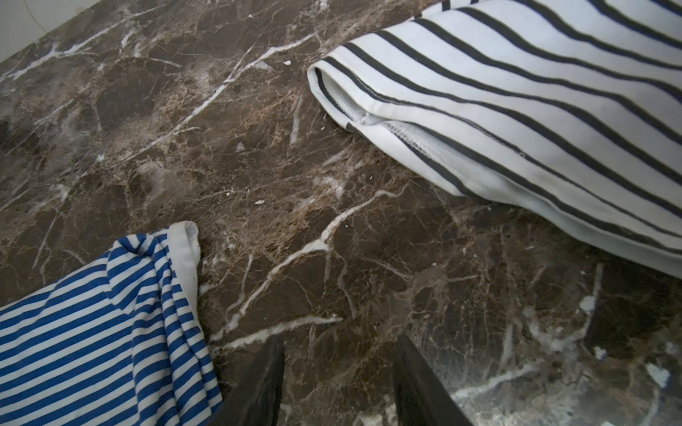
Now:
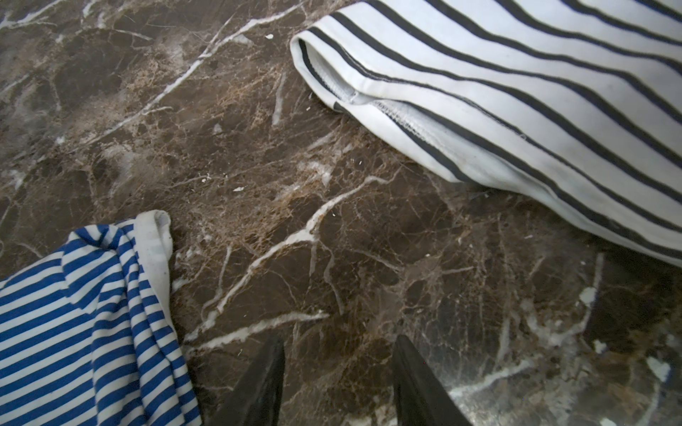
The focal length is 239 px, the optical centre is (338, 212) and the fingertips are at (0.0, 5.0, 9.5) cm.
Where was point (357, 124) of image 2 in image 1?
[367, 142]
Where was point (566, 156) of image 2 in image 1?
[564, 172]
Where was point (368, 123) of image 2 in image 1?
[378, 142]
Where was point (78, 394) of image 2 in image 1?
[119, 386]
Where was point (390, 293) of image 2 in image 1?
[399, 299]
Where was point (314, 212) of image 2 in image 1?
[328, 223]
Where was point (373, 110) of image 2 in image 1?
[382, 130]
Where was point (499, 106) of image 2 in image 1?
[500, 127]
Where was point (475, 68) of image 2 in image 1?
[477, 91]
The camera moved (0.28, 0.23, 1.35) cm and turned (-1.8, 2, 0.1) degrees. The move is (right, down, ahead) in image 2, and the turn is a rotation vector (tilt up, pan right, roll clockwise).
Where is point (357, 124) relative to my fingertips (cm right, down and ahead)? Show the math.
Same point in image 1: (367, 142)
Lens distortion: small
With the camera's turn undone = (367, 142) rotated by (1.8, -2, -0.1) degrees = (359, 134)
Disparity in y = 134 - 124 = 10 px
Pixels from centre = 134 - 212 = -78 px
Depth = (focal length × move down - pixels from centre × move ahead) / disparity = (239 × 0.23 - (-78) × 1.35) / 10 = (54.97 - (-105.3)) / 10 = 160.27 / 10 = 16.0 cm
Right of the camera ≈ 1.3 cm
Down from the camera ≈ -5.5 cm
From the fingertips = (right, down, depth) - fingertips = (1.3, -5.5, 16.0) - (0.0, 5.0, 9.5) = (1.3, -10.5, 6.5) cm
If I closed now, would that point be between the fingertips? no
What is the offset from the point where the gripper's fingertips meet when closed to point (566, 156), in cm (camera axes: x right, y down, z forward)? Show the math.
Same point in image 1: (564, 172)
Lens distortion: small
With the camera's turn undone = (564, 172) rotated by (1.8, -2, -0.1) degrees = (550, 165)
Disparity in x = 550 - 566 = -16 px
Pixels from centre = 550 - 338 = 212 px
Depth = (focal length × move right - pixels from centre × move ahead) / disparity = (239 × 0.28 - 212 × 1.35) / (-16) = (66.92 - 286.2) / (-16) = -219.28 / (-16) = 13.7 cm
Right of the camera ≈ 13.1 cm
Down from the camera ≈ -3.0 cm
From the fingertips = (right, down, depth) - fingertips = (13.1, -3.0, 13.7) - (0.0, 5.0, 9.5) = (13.1, -8.0, 4.2) cm
If I closed now, would that point be between the fingertips? no
